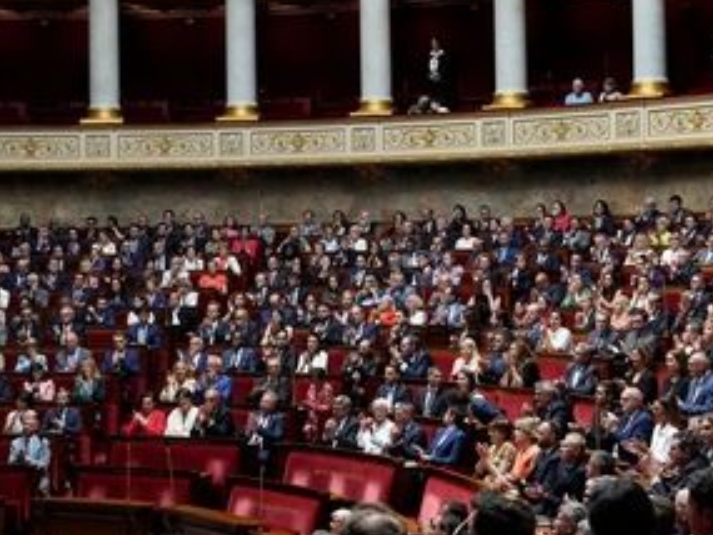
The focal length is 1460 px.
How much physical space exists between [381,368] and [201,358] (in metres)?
2.91

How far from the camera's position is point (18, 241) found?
25583 millimetres

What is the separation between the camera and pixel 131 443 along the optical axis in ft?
54.7

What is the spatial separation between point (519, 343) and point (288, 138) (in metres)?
12.1

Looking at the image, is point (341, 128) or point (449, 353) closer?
point (449, 353)

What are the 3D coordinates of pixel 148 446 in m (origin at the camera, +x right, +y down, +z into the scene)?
(-2.30, 1.98, 16.53)

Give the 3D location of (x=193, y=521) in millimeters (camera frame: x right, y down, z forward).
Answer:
(-1538, 2408, 14182)

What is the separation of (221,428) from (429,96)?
45.6 ft

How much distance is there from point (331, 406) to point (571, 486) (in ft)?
19.8

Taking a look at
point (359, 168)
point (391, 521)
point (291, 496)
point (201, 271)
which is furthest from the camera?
point (359, 168)

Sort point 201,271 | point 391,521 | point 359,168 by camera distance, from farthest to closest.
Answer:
point 359,168 > point 201,271 > point 391,521

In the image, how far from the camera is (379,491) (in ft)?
46.0

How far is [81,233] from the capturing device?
25.7m

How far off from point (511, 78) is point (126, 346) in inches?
381

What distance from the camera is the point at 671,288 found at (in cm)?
1736

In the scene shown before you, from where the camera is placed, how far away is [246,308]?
20603 millimetres

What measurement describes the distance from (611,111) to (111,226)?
882 cm

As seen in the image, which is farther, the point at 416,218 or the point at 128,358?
the point at 416,218

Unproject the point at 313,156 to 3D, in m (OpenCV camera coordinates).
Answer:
(-0.78, -2.06, 27.02)

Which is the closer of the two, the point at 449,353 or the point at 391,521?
the point at 391,521

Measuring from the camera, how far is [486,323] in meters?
18.5

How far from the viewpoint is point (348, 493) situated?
47.4 feet

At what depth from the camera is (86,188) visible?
2831 cm
